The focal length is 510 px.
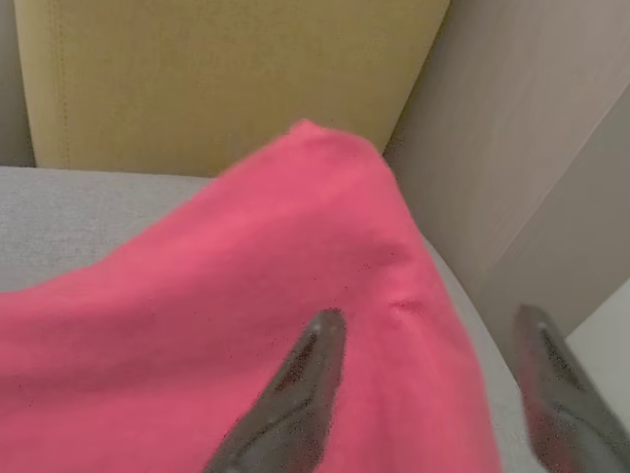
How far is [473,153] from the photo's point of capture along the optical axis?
1.417ft

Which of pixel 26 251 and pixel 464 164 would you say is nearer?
pixel 26 251

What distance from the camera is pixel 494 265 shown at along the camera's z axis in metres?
0.415

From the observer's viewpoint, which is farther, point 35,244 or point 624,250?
point 624,250

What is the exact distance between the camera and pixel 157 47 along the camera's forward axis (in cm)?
39.4

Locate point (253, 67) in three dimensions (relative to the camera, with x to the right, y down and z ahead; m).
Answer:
(-0.044, -0.128, 0.415)

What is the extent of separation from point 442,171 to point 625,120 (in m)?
0.184

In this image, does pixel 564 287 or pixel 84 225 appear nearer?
pixel 84 225

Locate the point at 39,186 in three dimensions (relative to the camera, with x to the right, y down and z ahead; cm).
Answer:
(-15.8, -2.8, 33.6)

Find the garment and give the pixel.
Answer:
[73,417]

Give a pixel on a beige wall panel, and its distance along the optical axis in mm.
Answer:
(586, 78), 321 mm

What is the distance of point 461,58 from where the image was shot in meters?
0.441

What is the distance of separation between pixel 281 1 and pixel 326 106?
3.81 inches

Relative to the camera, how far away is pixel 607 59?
30.6 centimetres

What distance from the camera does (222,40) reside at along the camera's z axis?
396mm

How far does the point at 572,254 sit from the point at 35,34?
0.447 m

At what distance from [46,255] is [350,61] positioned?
263 mm

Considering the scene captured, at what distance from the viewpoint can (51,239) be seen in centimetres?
30.3

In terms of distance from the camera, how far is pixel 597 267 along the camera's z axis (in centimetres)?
45.2
